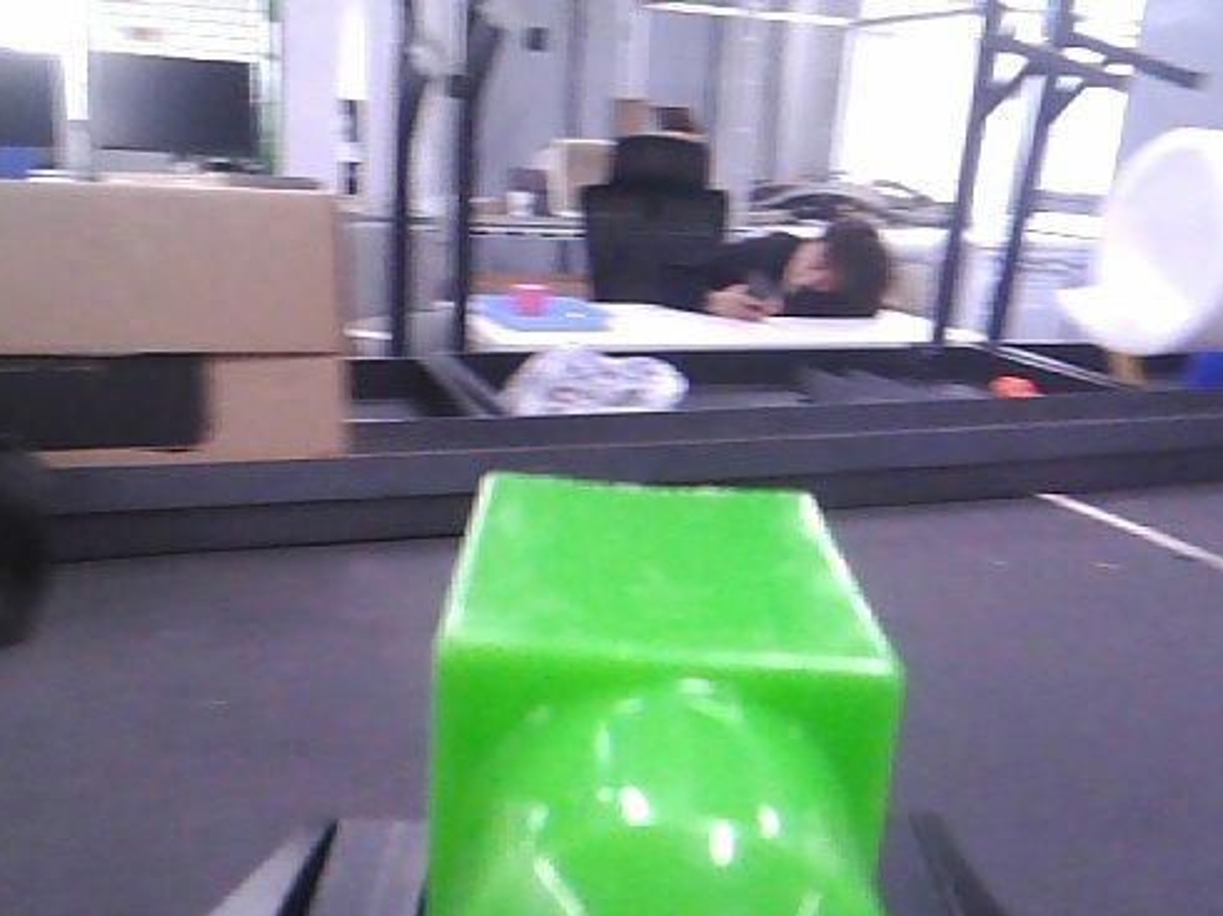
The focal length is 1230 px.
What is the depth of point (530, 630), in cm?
9.7
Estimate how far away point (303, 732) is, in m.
0.75
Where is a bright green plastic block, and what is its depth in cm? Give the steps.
Location: (665, 725)
Edges: (430, 836), (884, 836)
Apparent size = 884 - 430 = 454 px
Actual size ≈ 3.4 cm
Depth = focal length · actual size / apparent size = 1230 · 3.4 / 454 = 9.2 cm
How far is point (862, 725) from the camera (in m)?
0.10
